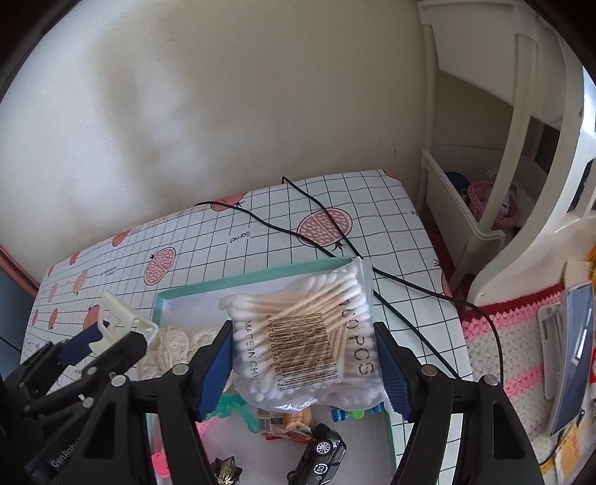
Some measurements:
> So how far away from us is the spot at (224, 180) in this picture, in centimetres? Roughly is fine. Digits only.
41
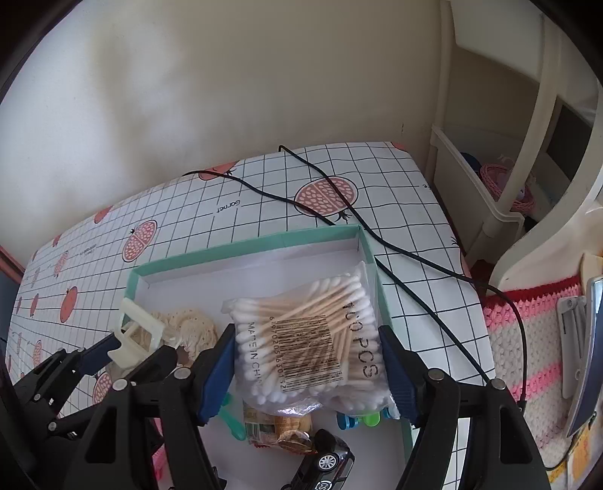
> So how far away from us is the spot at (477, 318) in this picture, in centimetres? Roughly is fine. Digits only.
15
